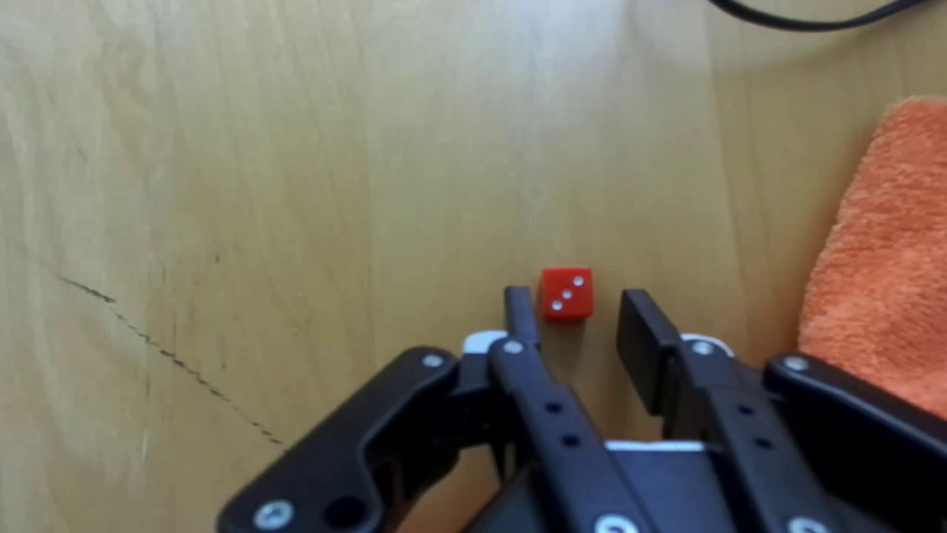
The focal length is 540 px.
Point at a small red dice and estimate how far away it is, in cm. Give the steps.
Location: (567, 304)
Endpoints: (566, 267), (566, 321)
Span in pixels = 321 - 267 = 54 px
True span ≈ 1.7 cm
Distance = focal length * true span / span in pixels = 540 * 1.7 / 54 = 17.0 cm
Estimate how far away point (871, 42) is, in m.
0.192
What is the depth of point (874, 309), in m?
0.142
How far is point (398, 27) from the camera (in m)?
0.201
